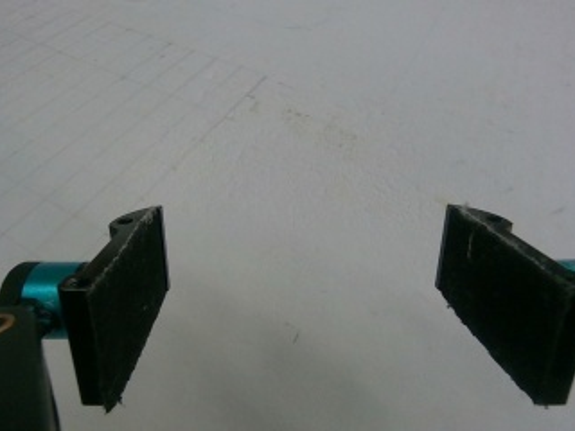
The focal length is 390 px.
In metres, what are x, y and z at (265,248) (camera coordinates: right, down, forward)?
(-0.010, 0.014, 0.170)

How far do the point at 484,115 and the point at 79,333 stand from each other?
0.242m

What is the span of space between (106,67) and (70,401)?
205 mm

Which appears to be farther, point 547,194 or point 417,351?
point 547,194

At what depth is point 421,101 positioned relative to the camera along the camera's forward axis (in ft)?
0.790

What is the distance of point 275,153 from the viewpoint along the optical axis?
206mm

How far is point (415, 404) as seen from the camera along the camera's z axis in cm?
13.6

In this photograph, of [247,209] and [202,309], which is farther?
[247,209]

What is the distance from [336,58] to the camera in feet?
0.870

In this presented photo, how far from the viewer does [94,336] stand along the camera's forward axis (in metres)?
0.064

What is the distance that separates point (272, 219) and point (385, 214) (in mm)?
53

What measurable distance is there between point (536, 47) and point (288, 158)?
0.703ft

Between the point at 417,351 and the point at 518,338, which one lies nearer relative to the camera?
the point at 518,338

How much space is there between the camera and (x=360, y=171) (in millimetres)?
201

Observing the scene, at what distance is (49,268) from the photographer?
2.92 inches

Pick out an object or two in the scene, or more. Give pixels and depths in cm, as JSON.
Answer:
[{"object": "bare white gridded mat", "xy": [286, 108], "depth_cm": 22.9}]

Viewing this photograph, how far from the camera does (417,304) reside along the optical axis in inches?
6.25

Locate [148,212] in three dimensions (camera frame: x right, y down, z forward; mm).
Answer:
(-34, -1, 95)
